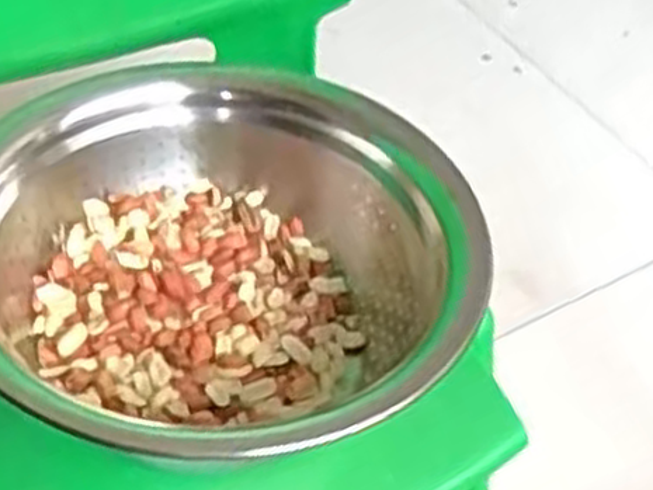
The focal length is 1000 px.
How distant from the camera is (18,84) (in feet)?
1.759

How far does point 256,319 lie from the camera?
1.731 ft

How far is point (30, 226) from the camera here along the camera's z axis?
51.8 cm

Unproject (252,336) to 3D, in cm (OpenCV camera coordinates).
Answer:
(-3.9, 4.8, 52.0)

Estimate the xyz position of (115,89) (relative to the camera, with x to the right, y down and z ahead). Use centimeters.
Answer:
(-11.9, -8.8, 55.5)

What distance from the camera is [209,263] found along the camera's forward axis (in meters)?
0.542

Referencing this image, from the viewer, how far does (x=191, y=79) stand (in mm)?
563

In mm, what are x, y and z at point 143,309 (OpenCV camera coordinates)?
(-95, 34, 513)

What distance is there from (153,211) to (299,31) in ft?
0.457

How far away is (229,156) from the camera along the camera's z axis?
22.68 inches

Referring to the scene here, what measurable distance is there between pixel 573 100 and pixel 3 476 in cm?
85.4

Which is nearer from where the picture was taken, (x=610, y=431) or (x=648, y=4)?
(x=610, y=431)

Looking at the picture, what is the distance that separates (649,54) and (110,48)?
0.849 metres

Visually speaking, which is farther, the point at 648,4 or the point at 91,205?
the point at 648,4

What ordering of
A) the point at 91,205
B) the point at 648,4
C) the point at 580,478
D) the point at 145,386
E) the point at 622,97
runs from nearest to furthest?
1. the point at 145,386
2. the point at 91,205
3. the point at 580,478
4. the point at 622,97
5. the point at 648,4

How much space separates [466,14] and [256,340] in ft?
2.440

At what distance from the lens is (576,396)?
88.8 cm

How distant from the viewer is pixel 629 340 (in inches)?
36.36

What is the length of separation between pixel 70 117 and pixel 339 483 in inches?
9.54

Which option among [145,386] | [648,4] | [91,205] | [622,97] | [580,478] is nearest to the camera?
[145,386]

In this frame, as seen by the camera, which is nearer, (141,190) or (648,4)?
(141,190)

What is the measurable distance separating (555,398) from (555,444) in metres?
0.041

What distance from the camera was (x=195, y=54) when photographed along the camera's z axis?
0.573 metres
